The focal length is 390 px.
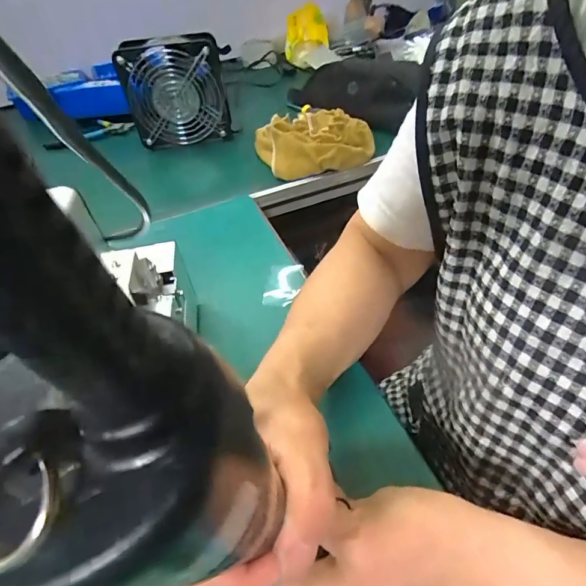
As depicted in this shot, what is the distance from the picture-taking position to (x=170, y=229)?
0.518 metres

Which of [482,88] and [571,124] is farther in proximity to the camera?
[482,88]

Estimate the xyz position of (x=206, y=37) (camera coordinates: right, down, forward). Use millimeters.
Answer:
(-125, -370, 564)

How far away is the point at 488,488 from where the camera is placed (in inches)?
11.67

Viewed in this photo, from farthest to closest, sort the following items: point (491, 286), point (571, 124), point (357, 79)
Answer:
point (357, 79) > point (491, 286) > point (571, 124)

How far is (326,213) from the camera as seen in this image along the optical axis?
62.0 cm

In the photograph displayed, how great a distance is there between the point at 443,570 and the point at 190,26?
1685 mm

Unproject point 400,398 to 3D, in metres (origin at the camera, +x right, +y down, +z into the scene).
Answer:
(0.133, 0.130, 0.486)

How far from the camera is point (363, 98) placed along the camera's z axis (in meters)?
0.614

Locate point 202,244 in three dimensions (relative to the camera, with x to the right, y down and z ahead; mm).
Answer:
(-127, -68, 549)

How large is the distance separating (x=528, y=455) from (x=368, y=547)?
14.4 centimetres

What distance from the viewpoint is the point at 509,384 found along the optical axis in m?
0.245

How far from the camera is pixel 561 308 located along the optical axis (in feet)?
0.689

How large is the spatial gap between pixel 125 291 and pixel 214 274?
11.95 inches

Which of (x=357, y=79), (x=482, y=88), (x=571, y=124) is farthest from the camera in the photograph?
(x=357, y=79)

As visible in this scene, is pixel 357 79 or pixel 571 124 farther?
pixel 357 79

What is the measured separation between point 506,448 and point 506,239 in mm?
145

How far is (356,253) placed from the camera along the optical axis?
32.4cm

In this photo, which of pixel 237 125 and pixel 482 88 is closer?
pixel 482 88

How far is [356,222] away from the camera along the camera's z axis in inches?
13.56

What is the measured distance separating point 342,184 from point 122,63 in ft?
1.203

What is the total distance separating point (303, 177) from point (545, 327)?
39.8 cm

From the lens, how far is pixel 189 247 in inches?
21.38
